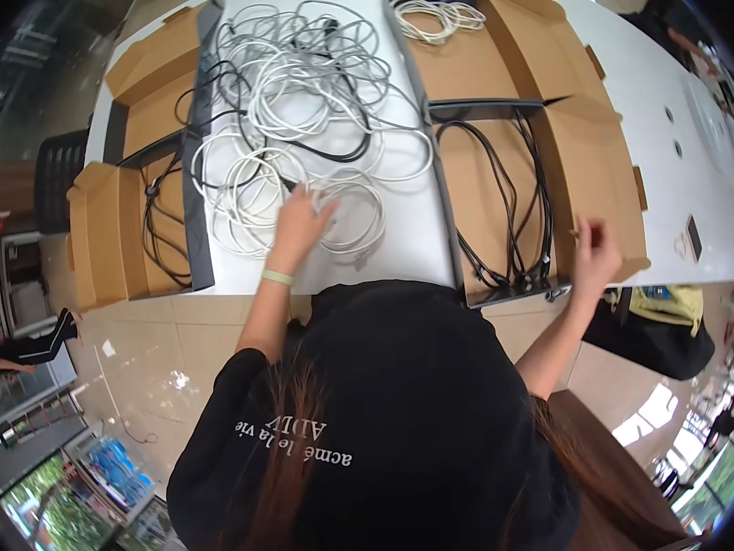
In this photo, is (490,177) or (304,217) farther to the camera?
(490,177)

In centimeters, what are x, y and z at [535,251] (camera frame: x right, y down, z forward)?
(33.3, -4.9, 48.2)

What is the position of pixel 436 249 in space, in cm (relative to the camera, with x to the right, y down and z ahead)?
(12.5, -4.7, 49.9)

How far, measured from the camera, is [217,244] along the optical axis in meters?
0.524

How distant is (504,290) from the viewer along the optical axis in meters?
0.493

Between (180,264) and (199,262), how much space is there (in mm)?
63

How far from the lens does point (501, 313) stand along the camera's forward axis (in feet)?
3.716

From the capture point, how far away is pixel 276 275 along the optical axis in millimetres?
374

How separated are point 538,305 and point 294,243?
3.809 feet

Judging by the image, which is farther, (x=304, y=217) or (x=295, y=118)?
(x=295, y=118)

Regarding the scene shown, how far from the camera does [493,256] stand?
1.634ft

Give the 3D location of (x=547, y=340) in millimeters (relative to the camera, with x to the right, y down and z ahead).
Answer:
(243, 85, 314)

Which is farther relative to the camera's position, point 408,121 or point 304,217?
point 408,121

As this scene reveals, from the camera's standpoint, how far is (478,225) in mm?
491

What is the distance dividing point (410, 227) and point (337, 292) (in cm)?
17.4

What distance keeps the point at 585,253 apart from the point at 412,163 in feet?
1.103

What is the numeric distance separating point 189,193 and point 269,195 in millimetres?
191

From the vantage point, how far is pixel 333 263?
0.510 meters

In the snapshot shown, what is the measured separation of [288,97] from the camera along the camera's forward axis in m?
0.477

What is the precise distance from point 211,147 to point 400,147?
405 millimetres

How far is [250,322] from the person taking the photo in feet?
1.193
